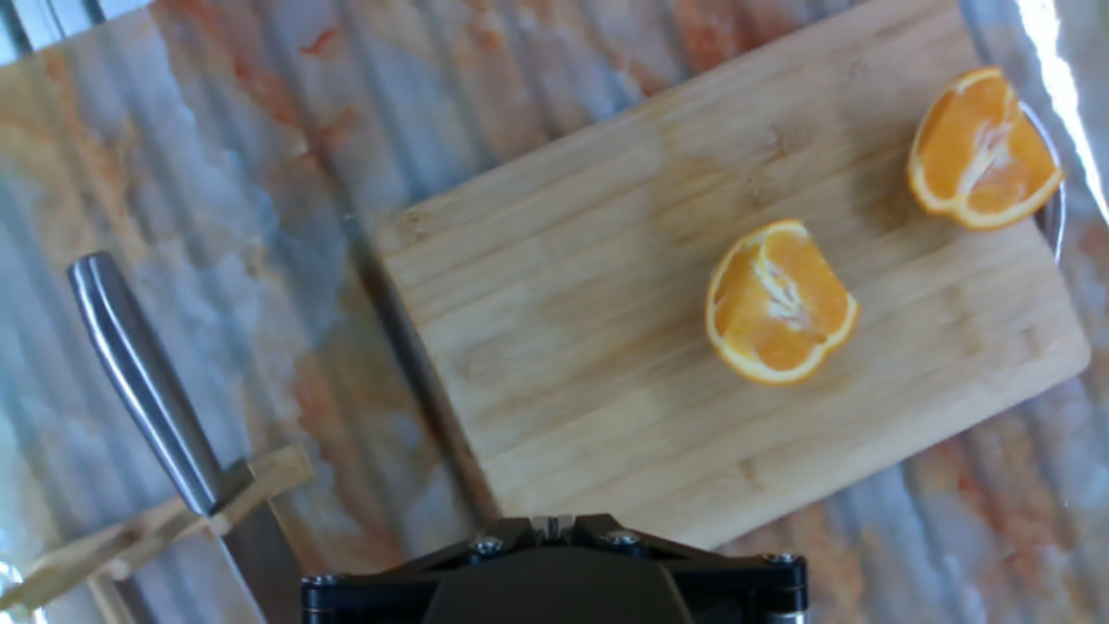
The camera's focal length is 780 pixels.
1. How wide should I open the fingers to get around the orange seen at (780,305)?
0.068m
2. What's the depth to the knife?
0.323m
3. Along the viewing direction, how far away is the orange seen at (780,305)?
0.385m
4. Say how far the board seen at (548,262) is from the orange seen at (780,305).
0.121m
